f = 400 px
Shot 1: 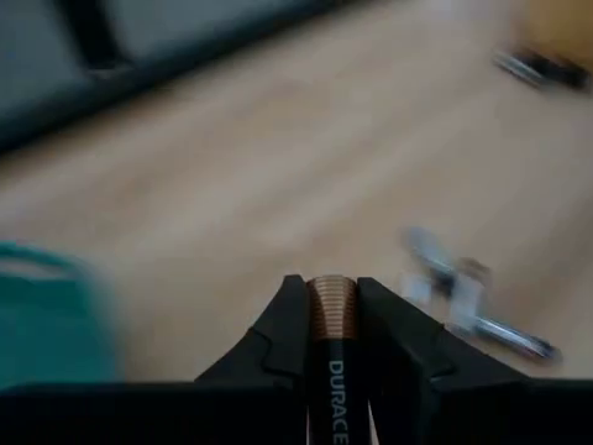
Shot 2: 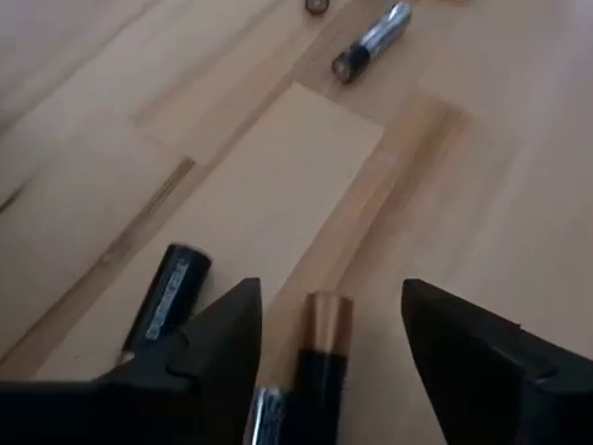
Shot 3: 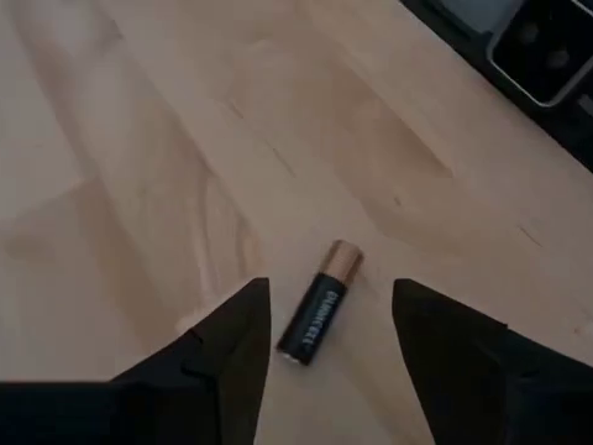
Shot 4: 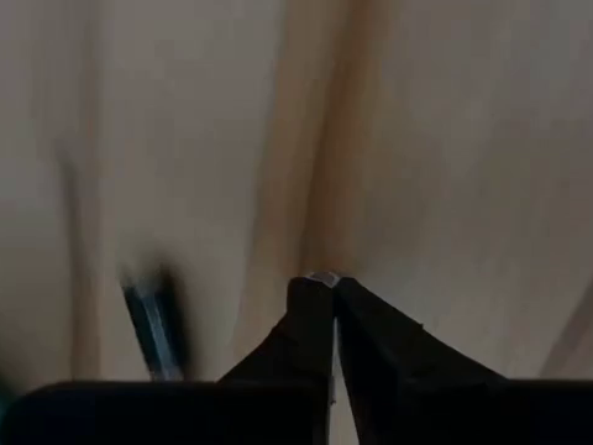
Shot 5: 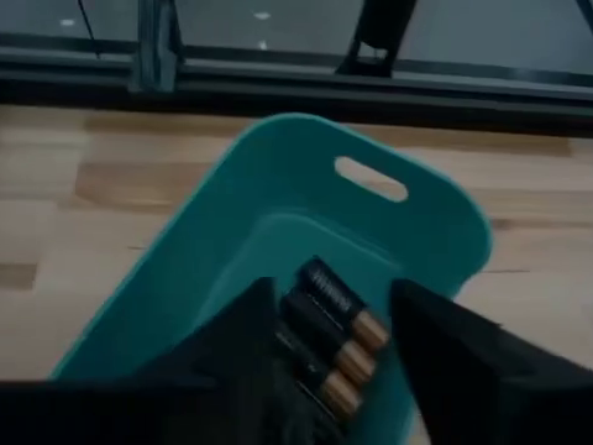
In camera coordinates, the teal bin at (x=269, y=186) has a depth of 0.19 m.
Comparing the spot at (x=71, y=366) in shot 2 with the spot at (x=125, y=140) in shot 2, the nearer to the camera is the spot at (x=71, y=366) in shot 2.
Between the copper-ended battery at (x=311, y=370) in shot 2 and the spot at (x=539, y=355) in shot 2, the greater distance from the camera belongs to the copper-ended battery at (x=311, y=370) in shot 2.
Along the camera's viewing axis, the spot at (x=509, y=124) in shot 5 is 0.25 m out.
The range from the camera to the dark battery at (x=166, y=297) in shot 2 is 0.11 m.
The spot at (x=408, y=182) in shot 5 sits 0.16 m from the camera.
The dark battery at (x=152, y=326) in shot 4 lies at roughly 0.11 m from the camera.
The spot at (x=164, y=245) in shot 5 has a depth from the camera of 0.14 m.
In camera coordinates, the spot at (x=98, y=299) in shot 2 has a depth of 0.12 m.
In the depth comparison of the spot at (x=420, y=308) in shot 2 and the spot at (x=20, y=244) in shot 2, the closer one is the spot at (x=420, y=308) in shot 2.
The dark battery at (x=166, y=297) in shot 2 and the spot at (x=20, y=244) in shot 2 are 0.06 m apart.
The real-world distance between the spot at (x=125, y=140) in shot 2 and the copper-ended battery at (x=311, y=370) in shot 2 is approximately 0.10 m.
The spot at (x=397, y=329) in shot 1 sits 0.07 m from the camera.
